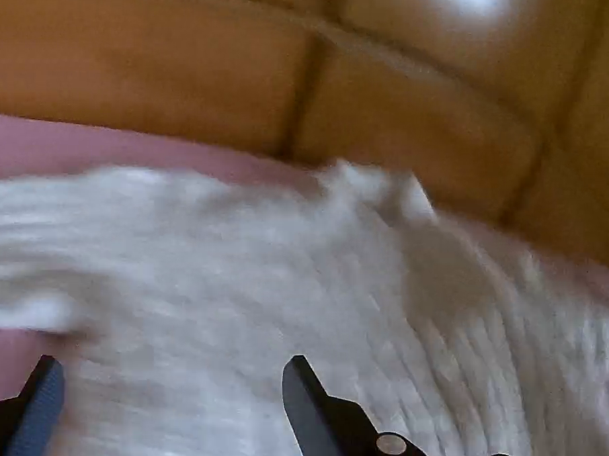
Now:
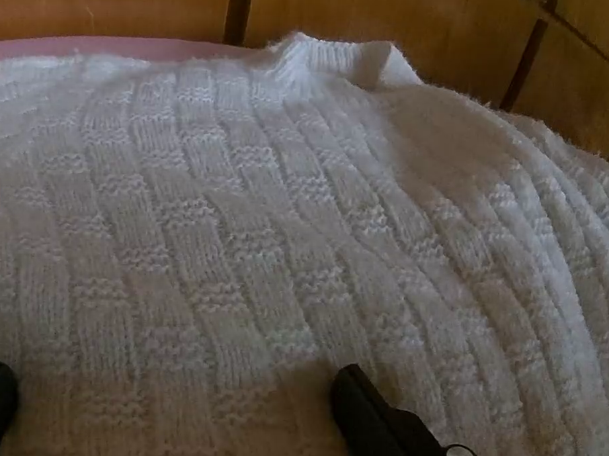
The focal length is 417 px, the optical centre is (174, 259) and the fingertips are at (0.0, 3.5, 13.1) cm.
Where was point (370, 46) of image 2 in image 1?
[399, 182]
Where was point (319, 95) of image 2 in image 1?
[354, 229]
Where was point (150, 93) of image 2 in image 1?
[236, 219]
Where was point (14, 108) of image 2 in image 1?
[130, 222]
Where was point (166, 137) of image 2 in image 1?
[251, 262]
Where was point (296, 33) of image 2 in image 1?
[341, 164]
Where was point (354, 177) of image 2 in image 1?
[374, 302]
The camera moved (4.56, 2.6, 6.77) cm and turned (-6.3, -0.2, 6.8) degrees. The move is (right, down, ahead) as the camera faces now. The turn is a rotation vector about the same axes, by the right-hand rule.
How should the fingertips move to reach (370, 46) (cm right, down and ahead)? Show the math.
In image 1: (399, 182)
Lens distortion: too large to triangulate
Depth ≈ 24.7 cm
Right of the camera ≈ 14.1 cm
Down from the camera ≈ -15.3 cm
Offset = (right, down, depth) - fingertips = (14.1, -15.3, 24.7) - (0.0, 3.5, 13.1) = (14.1, -18.8, 11.6) cm
Would closing now pinch that exact spot? no
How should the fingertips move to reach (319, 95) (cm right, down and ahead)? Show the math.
In image 1: (354, 229)
Lens distortion: too large to triangulate
Depth ≈ 22.0 cm
Right of the camera ≈ 8.5 cm
Down from the camera ≈ -9.7 cm
Offset = (right, down, depth) - fingertips = (8.5, -9.7, 22.0) - (0.0, 3.5, 13.1) = (8.5, -13.2, 8.9) cm
Would closing now pinch that exact spot? no
